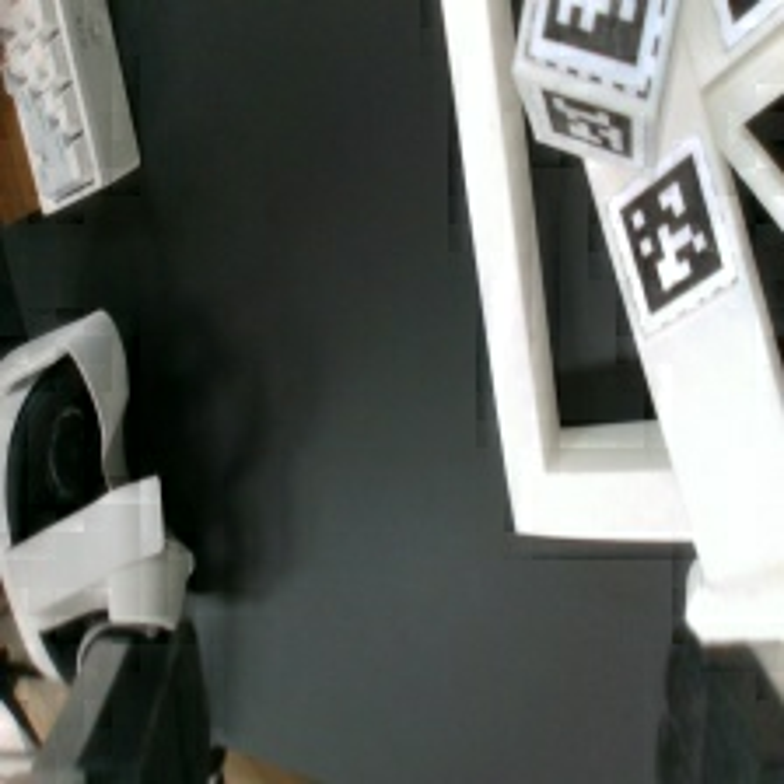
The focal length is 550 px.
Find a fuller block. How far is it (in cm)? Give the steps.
Position in the image: (589, 75)
Endpoints: (514, 62), (663, 84)
Apparent size = √((663 - 514)² + (84 - 62)²) = 151 px
Real size ≈ 3.1 cm
Distance = focal length · real size / apparent size = 550 · 3.1 / 151 = 11.3 cm
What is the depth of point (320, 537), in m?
0.41
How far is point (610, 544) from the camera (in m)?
0.30
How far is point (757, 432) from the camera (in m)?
0.16
